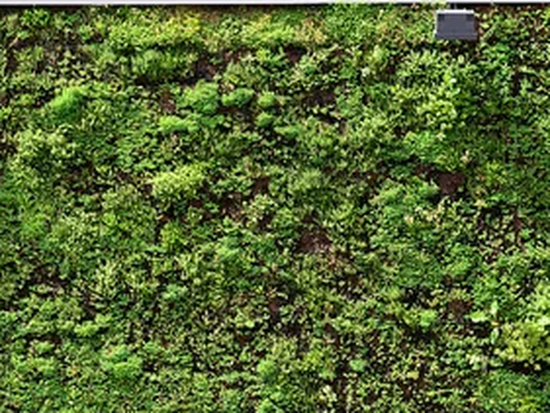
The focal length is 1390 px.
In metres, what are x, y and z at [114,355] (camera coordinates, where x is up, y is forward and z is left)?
(-1.11, 10.28, 1.19)

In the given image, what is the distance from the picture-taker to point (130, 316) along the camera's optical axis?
33.9 ft

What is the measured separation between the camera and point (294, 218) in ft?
33.9

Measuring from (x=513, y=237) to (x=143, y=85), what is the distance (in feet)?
9.78

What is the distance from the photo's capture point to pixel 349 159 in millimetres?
10381

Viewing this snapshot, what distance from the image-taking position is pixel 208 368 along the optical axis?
1039 centimetres

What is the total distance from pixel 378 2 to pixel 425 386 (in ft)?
9.45

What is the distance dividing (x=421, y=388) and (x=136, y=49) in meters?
3.30

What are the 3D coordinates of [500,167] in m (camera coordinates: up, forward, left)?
(0.29, 10.45, -1.66)

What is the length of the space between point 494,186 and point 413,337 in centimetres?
127

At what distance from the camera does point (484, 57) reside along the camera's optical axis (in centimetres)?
1046

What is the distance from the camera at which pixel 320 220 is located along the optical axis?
10.4 metres

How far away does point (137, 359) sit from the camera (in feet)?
33.7

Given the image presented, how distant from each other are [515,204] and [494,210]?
0.53 ft

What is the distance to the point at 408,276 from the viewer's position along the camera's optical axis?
34.2 feet

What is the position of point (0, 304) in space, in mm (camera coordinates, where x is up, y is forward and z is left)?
(-736, 10274, 2051)

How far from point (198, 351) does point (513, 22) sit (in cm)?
339

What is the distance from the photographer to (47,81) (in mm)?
10281
